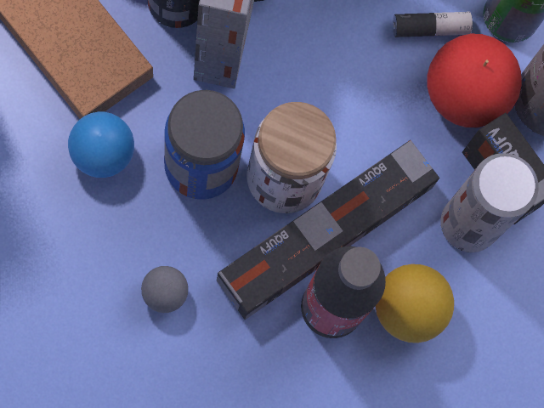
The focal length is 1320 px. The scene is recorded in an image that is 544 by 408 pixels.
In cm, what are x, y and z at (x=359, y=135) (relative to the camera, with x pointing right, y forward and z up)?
(7.8, 119.0, 6.2)

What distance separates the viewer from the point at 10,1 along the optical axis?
1167 mm

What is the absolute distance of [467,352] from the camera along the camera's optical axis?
1148 millimetres

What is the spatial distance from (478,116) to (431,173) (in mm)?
64

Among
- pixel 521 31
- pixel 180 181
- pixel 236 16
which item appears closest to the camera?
pixel 236 16

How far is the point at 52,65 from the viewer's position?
115.5 centimetres

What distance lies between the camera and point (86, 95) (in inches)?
45.31

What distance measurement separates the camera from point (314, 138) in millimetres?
1062

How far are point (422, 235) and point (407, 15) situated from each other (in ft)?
0.663

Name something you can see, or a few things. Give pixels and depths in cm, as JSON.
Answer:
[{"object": "can", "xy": [489, 202], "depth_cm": 104.3}]

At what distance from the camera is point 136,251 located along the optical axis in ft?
3.761

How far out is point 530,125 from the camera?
1.193 meters

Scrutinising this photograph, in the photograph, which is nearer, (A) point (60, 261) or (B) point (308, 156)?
(B) point (308, 156)

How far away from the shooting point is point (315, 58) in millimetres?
1206

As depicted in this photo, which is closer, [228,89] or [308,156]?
[308,156]

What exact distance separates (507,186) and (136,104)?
34.3cm

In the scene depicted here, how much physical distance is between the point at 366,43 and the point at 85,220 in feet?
0.996

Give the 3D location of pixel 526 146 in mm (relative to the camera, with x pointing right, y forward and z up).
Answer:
(217, 1129, 49)
